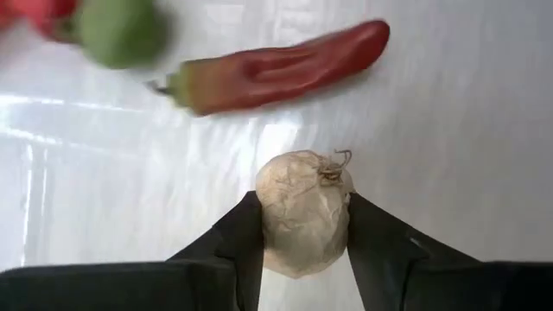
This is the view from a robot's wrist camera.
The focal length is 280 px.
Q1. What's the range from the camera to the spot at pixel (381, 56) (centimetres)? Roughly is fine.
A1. 18 cm

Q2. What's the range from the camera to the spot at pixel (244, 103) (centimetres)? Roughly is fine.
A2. 17 cm

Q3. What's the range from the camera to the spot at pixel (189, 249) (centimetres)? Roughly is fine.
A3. 6 cm

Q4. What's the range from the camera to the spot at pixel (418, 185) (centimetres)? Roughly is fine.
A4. 18 cm

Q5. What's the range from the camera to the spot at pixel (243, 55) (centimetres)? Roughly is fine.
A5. 17 cm

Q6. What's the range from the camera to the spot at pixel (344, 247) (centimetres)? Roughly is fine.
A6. 9 cm

